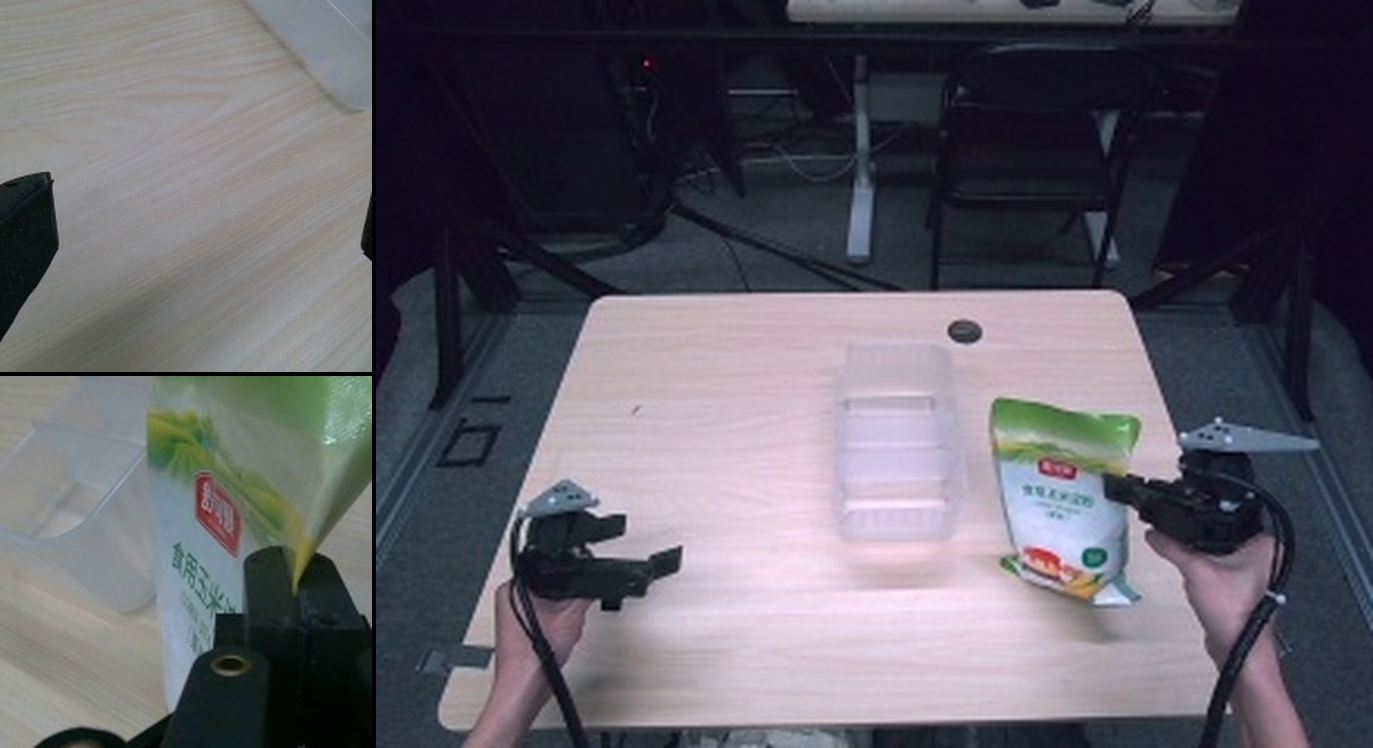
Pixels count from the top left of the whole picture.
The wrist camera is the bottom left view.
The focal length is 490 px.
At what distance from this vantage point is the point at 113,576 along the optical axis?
0.263 metres

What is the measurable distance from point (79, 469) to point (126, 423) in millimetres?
51

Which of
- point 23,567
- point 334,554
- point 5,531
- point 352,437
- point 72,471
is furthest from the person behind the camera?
point 72,471

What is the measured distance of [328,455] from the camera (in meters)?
0.083

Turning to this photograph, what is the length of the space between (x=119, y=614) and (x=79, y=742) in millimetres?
244

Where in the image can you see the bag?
(260, 446)

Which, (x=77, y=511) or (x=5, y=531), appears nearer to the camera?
(x=5, y=531)

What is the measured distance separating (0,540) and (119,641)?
0.285 ft

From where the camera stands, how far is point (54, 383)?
19.19 inches

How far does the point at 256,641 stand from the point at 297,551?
0.076 feet

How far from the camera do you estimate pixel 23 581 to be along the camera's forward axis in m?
0.347

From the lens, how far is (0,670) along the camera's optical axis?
0.310 meters

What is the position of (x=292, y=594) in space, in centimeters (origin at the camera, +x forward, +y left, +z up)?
(8.8, -2.0, -0.6)

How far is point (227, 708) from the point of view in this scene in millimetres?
63

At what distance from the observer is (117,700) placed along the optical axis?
0.898ft

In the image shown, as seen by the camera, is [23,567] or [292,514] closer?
[292,514]

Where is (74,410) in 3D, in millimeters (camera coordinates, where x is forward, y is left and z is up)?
(370, 81, 112)

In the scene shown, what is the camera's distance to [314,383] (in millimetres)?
83
